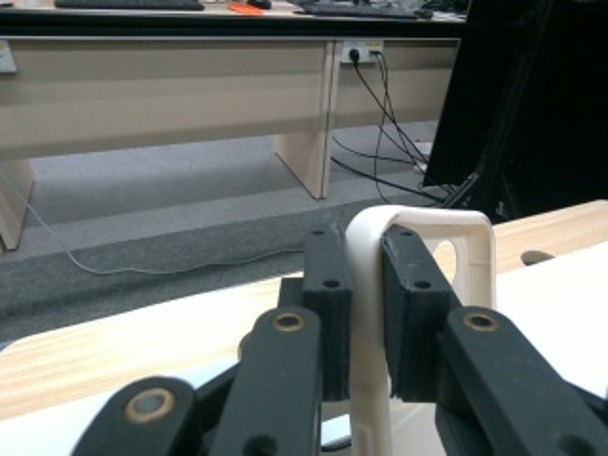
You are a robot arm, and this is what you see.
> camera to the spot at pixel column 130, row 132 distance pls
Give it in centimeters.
143.4cm
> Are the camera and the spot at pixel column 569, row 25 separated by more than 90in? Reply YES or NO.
NO
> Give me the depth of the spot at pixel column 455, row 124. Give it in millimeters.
1444mm
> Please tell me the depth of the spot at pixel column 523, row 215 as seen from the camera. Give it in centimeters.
141.9cm
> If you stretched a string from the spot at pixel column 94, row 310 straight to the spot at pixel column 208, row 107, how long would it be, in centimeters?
76.5cm
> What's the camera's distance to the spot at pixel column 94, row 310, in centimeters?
127.1cm
